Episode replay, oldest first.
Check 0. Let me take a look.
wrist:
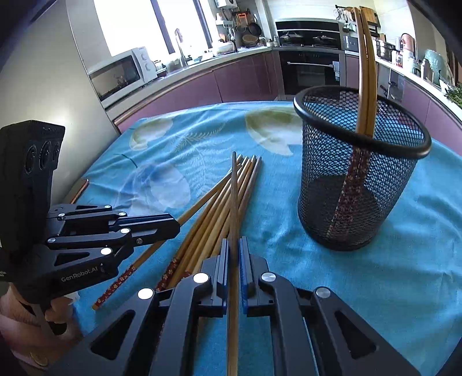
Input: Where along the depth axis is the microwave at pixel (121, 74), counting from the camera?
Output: 58.6 centimeters
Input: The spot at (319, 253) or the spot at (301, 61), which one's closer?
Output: The spot at (319, 253)
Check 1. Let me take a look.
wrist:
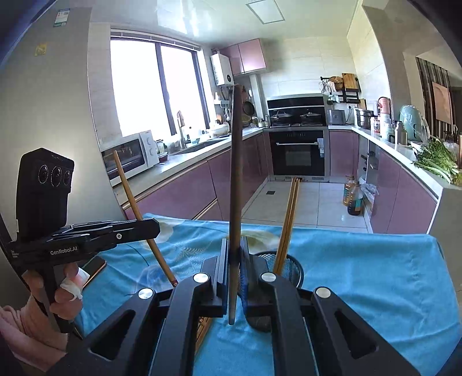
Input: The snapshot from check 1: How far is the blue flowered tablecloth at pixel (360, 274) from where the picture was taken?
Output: 24.1 centimeters
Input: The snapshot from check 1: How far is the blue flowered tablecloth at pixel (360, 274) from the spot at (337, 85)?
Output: 274.4 centimeters
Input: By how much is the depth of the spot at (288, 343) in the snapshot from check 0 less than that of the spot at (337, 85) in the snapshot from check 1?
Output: 180.8 centimeters
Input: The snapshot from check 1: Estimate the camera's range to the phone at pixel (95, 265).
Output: 37.9 centimeters
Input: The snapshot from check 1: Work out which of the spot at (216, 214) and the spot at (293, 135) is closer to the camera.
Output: The spot at (216, 214)
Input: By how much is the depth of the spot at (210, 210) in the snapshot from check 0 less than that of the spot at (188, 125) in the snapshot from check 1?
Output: 150.8 centimeters
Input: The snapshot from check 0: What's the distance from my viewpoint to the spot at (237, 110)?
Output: 28.9 centimeters
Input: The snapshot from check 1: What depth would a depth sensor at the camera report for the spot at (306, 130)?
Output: 201.6 centimeters
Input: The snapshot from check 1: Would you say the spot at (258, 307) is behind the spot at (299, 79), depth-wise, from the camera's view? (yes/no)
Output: No
